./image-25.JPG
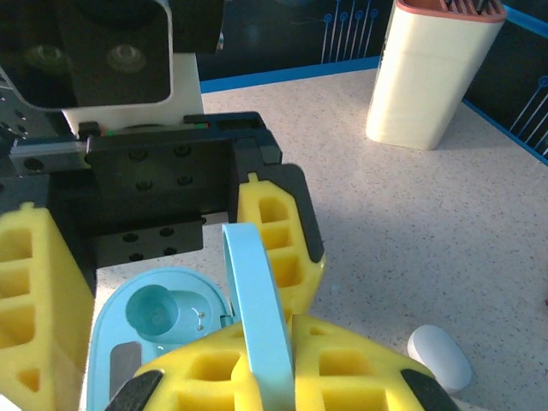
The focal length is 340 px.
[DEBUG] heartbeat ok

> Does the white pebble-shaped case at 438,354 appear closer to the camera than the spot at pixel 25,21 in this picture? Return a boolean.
false
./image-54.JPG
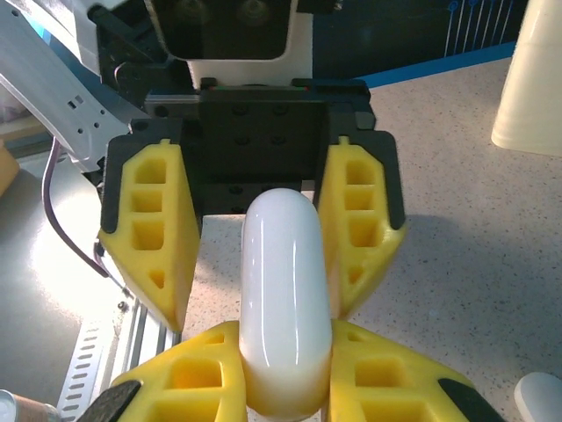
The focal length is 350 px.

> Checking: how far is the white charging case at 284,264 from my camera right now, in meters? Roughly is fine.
0.08
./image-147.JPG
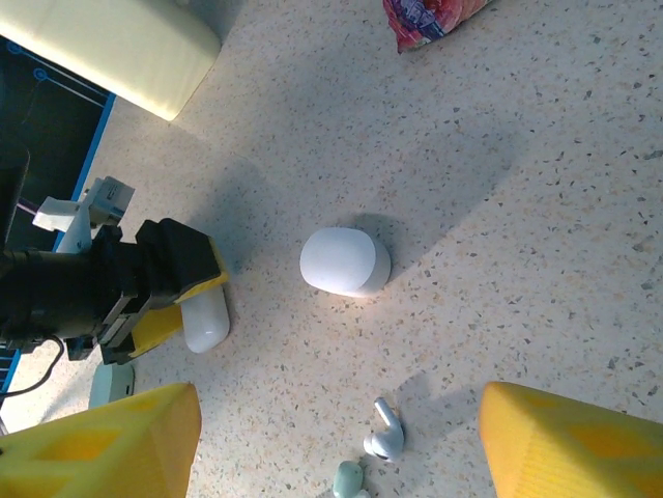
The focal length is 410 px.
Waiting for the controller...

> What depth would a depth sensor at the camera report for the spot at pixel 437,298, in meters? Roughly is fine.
0.23
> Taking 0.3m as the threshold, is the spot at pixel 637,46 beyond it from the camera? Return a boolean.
false
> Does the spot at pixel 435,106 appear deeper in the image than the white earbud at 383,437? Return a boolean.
true
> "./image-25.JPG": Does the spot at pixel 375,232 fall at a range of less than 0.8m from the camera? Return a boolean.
true
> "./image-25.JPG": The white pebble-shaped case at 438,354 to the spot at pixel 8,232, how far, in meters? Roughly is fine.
0.33
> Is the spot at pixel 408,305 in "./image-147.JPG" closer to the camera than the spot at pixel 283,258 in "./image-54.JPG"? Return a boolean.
false
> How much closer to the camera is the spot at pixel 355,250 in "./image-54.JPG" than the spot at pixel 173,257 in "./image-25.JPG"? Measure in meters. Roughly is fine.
0.28
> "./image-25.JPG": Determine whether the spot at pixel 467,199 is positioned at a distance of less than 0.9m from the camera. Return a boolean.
true
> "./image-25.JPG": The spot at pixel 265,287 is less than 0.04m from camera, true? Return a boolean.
false
